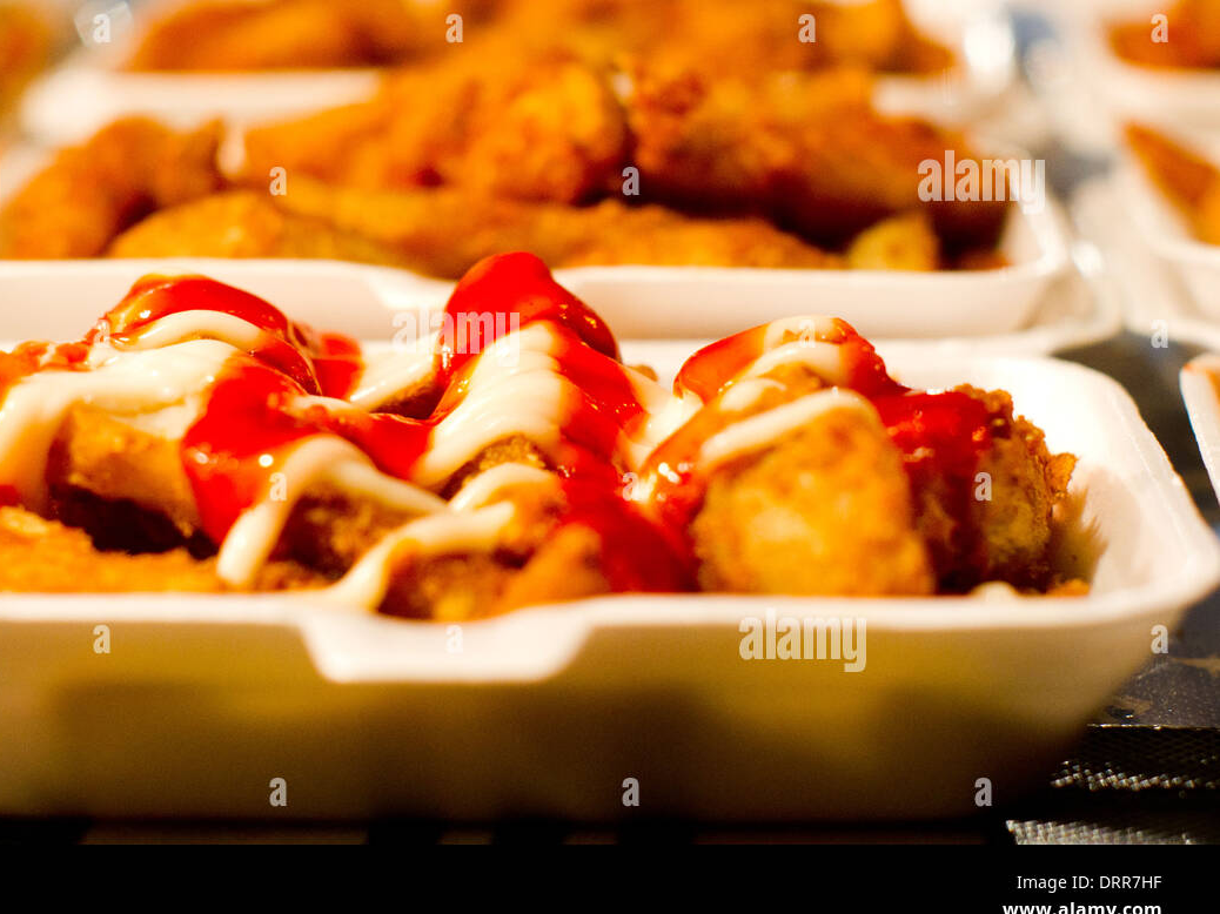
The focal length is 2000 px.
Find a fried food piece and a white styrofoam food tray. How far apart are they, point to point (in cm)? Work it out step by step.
Fried food piece: at (456, 234), depth ≈ 32.4 cm
White styrofoam food tray: at (374, 298), depth ≈ 30.5 cm
Offset across the image ≈ 1.7 cm
Depth offset = 32.4 − 30.5 = 1.9 cm
Distance = √(offset across the image² + depth offset²) = √(1.7² + 1.9²) = 2.5 cm
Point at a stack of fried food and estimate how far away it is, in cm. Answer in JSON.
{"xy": [450, 465], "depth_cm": 23.6}
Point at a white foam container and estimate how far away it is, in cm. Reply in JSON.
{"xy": [502, 676], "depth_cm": 20.7}
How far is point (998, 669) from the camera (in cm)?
21.6
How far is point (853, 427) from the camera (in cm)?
22.6
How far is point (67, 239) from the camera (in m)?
0.331
